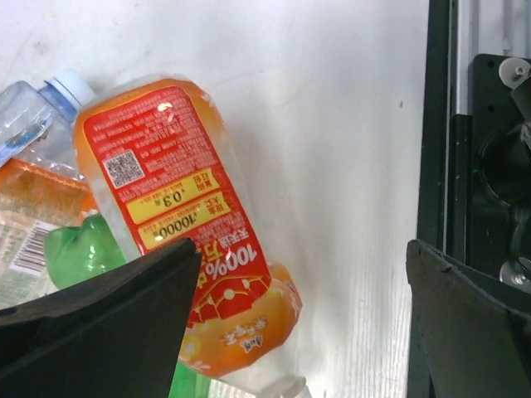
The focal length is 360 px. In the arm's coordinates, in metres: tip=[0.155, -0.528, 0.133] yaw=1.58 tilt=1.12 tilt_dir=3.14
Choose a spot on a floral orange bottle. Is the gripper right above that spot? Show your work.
Floral orange bottle: pixel (158, 162)
Where the gripper would land: (301, 263)
Gap right in the picture ≈ -0.065 m
Gap up in the picture ≈ 0.035 m
Picture right, in the arm's axes = (cos(yaw), sin(yaw)) = (cos(1.58), sin(1.58)) = (-0.009, 1.000)
Picture up, in the arm's axes = (-sin(yaw), cos(yaw)) = (-1.000, -0.009)
Move = gap right × picture right + gap up × picture up = -0.065 × (-0.009, 1.000) + 0.035 × (-1.000, -0.009) = (-0.034, -0.065) m
New position = tip + move = (0.155, -0.528) + (-0.034, -0.065) = (0.121, -0.593) m
Distance to move = √((-0.034)² + (-0.065)²) = 0.073 m
Lined up (within 0.02 m)? 0.073 ≥ 0.02, so no
